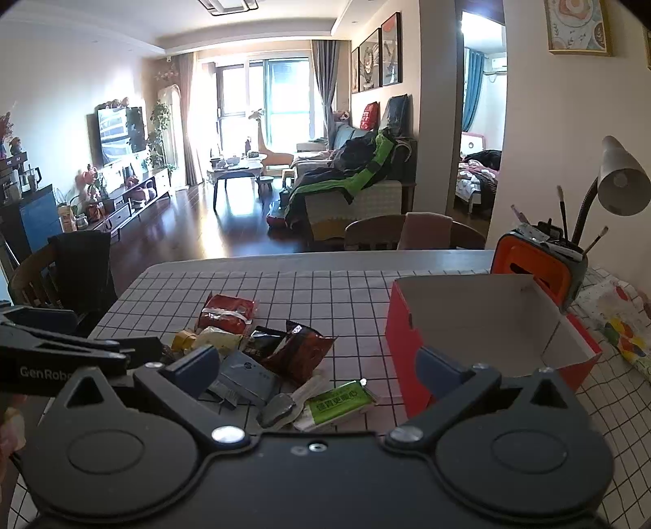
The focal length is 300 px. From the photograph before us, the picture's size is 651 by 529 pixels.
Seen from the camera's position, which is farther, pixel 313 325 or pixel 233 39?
pixel 233 39

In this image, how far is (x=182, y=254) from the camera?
2.55 metres

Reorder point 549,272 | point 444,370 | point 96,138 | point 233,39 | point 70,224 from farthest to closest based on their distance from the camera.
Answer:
1. point 233,39
2. point 96,138
3. point 70,224
4. point 549,272
5. point 444,370

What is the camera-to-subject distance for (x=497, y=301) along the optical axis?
473 mm

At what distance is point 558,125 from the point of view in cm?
71.1

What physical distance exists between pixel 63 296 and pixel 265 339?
3.372 feet

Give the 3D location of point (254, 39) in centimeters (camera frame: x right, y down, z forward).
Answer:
(-91.0, -333.9, 319.3)

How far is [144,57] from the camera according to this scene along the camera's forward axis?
299.8 cm

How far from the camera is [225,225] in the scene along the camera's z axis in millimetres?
3099

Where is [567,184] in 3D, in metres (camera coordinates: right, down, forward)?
(0.847, -0.318, 0.741)

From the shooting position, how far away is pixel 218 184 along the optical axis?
3644 mm

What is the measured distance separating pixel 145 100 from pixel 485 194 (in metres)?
4.79

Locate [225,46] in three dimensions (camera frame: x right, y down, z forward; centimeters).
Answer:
(-148.2, -361.0, 354.5)

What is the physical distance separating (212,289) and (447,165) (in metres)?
2.11

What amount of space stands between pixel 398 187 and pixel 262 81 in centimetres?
353.5

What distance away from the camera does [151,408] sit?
0.07 metres

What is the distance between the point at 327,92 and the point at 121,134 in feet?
10.08

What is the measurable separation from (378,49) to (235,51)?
255.6cm

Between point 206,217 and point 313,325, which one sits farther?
point 206,217

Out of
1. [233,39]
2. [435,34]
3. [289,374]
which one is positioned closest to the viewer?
[289,374]

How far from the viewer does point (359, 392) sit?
37.4 cm

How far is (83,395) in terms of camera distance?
0.06 metres

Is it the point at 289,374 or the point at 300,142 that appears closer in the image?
the point at 289,374
